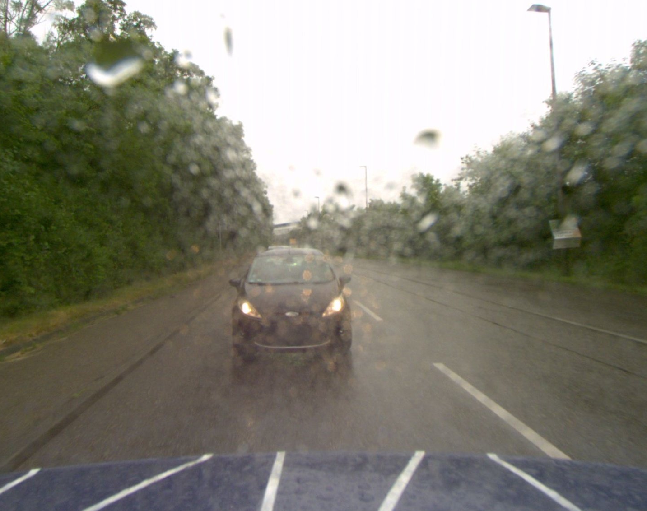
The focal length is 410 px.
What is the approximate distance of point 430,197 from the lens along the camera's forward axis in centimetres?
3277

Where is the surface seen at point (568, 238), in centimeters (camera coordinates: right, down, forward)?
(850, -61, 1550)

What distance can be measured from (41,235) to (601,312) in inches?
487

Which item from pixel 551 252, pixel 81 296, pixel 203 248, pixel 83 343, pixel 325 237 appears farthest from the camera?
pixel 325 237

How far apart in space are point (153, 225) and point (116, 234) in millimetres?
6746

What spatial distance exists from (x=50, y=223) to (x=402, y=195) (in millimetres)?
28749

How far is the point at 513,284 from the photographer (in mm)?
15691

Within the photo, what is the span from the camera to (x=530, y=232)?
1852cm

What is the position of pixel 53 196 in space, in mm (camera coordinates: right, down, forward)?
(-7072, -1532, 9963)

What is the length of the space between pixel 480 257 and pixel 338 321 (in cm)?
2167

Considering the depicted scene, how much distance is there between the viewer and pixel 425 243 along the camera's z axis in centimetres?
3002

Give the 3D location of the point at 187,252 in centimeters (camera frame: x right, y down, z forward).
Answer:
(-717, -16, 2072)

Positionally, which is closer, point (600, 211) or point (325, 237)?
point (600, 211)

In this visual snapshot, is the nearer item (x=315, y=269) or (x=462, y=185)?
(x=315, y=269)

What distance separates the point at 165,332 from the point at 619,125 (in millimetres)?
13197

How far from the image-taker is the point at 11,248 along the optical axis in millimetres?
7177

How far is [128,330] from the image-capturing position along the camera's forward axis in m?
8.06

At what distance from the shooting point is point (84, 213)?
454 inches

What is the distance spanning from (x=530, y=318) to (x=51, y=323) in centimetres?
986

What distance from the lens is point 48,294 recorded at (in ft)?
27.9

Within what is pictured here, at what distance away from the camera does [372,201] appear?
55.9m

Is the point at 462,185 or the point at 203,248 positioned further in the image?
the point at 462,185

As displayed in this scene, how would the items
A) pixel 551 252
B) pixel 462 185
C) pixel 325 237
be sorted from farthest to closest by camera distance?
pixel 325 237 → pixel 462 185 → pixel 551 252
